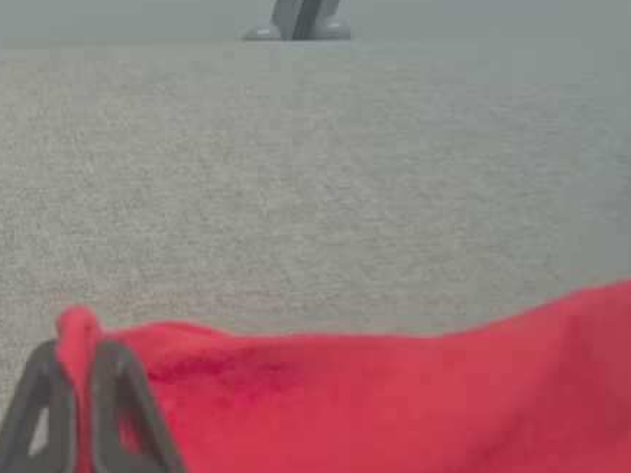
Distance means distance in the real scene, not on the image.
Q: Tell me the distance between point 361,149 and point 612,5. Tell me briefly.
A: Around 66.6cm, point to point.
Q: For this image, is point 184,13 less than 140cm away from the camera? True or false?
A: True
Q: Tell me the distance from the viewpoint to point 361,149. Answer in a sentence.
A: Its depth is about 28.3cm.
Q: What is the depth value of point 87,190? Tell me briefly.
A: Roughly 22.4cm.
Q: How far away does point 608,26 sit from the point where this was shot? Tell me briefly.
A: Roughly 87.2cm from the viewpoint.
Q: please estimate depth for point 209,292
Tell me briefly.
A: 20.1cm, roughly.
